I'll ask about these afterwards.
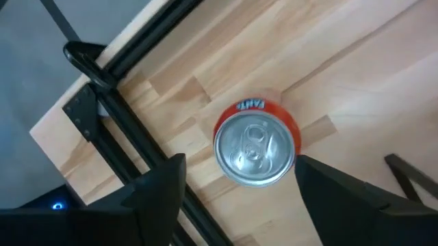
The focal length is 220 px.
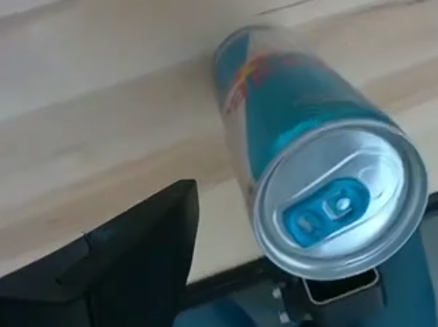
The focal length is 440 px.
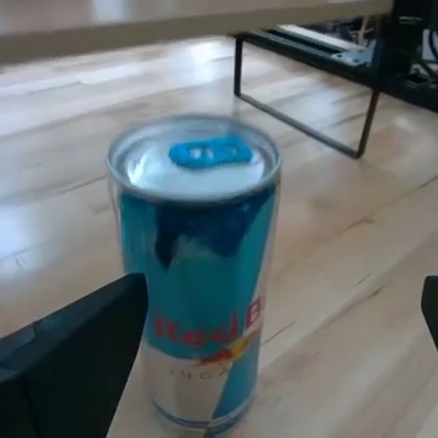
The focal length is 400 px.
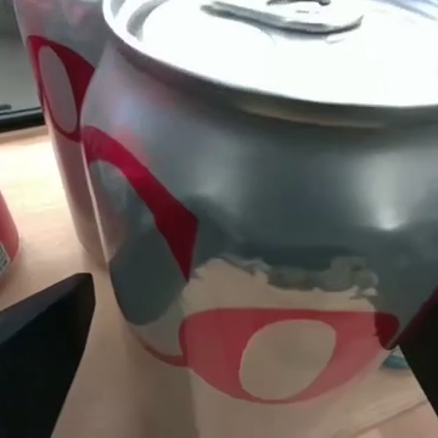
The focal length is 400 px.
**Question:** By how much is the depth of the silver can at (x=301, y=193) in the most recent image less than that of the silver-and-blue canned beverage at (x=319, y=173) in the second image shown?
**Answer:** 6.5 centimetres

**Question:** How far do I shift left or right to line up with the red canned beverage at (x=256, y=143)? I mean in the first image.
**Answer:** right by 1.9 centimetres

